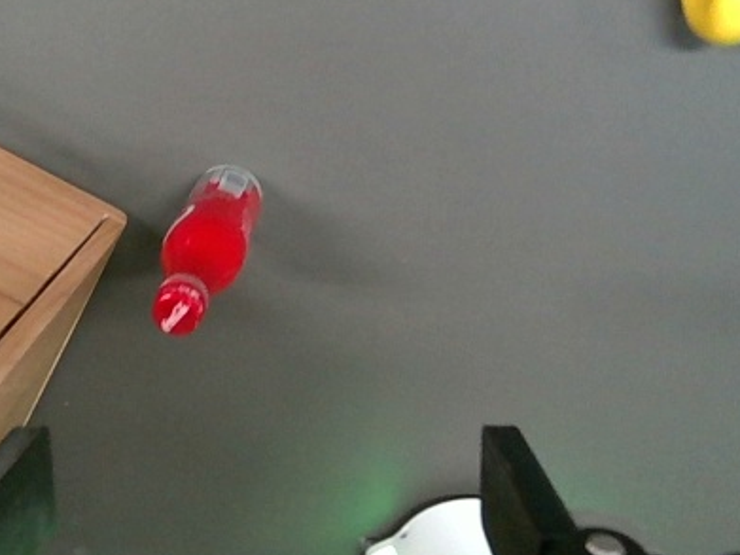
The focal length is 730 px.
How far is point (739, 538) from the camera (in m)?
0.67
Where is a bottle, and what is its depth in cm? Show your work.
Location: (205, 247)
Endpoints: (167, 232), (240, 268)
Apparent span = √((240 − 167)² + (268 − 232)²) = 81 px
Real span ≈ 5.0 cm
Depth = focal length × real span / apparent span = 730 × 5.0 / 81 = 45.1 cm
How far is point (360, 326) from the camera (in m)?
0.60
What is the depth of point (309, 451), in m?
0.65
